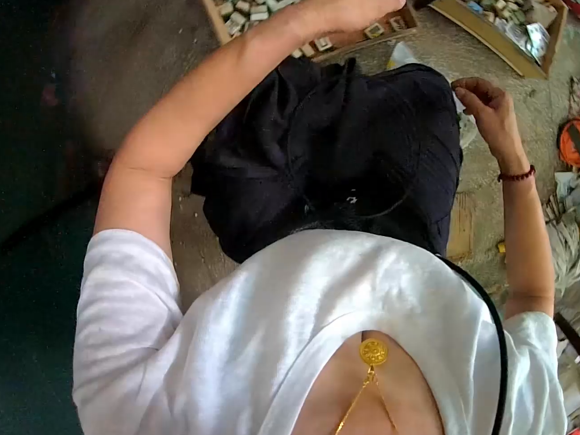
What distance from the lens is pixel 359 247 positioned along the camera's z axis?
232mm

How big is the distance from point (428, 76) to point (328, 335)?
38.7cm

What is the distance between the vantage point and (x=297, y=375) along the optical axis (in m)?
0.152

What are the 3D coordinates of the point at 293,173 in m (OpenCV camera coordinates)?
(0.005, -0.055, 0.348)

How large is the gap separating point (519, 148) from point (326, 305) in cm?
28.0

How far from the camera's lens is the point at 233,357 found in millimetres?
162

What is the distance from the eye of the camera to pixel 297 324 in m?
0.179

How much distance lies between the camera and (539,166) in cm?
56.1

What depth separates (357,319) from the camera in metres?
0.194

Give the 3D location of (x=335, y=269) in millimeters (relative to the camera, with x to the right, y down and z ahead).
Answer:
(36, 42, 218)

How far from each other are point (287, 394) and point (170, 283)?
0.380 ft

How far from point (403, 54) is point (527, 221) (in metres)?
0.495

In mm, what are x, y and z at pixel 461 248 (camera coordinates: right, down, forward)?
(529, 98, 733)

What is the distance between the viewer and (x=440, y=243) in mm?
406

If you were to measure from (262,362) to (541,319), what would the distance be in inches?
12.08

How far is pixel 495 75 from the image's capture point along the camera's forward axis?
0.503 m

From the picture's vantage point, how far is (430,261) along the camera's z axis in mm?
213
